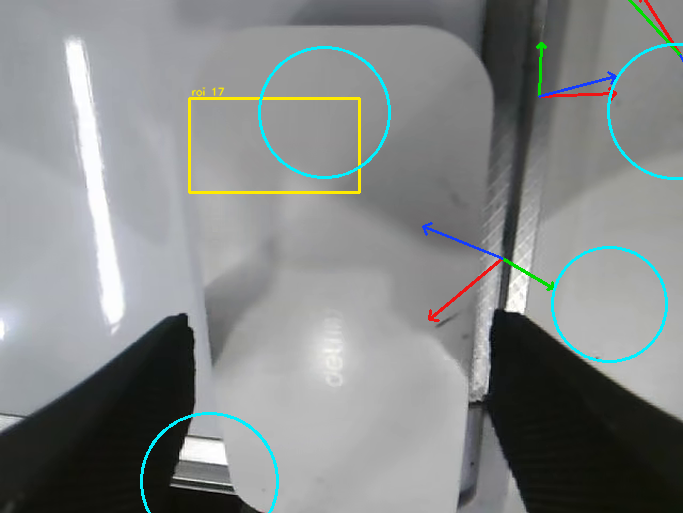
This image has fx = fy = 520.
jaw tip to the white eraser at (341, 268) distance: 0.022 m
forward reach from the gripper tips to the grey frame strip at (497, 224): 0.023 m
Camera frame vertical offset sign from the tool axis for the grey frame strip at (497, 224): up
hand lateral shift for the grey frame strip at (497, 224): 0.041 m to the right
